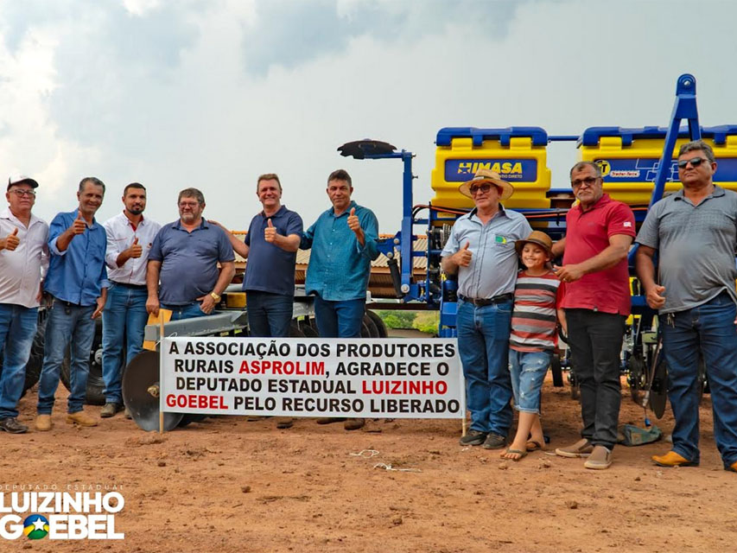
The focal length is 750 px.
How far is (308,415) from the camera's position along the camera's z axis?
5984 mm

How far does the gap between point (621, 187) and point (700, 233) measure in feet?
4.64

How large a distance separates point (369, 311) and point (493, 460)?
4.97 m

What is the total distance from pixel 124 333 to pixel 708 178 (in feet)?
16.7

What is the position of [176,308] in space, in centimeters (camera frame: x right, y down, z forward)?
(-171, 28, 668)

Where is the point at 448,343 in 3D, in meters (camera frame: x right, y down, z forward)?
(0.62, 0.52, 5.80)

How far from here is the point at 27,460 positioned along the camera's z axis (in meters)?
4.99

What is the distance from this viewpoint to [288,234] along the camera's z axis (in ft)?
21.4

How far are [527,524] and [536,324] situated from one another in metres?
1.81

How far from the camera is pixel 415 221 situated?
652 cm

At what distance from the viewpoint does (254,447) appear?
5.43 meters

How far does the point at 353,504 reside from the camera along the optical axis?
384 cm

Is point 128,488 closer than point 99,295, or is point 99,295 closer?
point 128,488

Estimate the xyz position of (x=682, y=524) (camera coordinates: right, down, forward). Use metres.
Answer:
(1.49, 1.17, 3.54)

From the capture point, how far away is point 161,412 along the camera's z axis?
6.05 m

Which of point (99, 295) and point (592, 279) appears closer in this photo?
point (592, 279)

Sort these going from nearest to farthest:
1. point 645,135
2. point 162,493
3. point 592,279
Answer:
point 162,493 < point 592,279 < point 645,135

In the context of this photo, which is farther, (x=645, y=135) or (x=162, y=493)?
(x=645, y=135)

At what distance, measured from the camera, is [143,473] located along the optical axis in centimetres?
456

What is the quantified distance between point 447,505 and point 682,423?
1961mm

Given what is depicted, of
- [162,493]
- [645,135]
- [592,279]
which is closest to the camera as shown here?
[162,493]

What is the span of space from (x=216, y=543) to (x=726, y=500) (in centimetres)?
267

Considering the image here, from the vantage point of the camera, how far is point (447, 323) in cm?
590
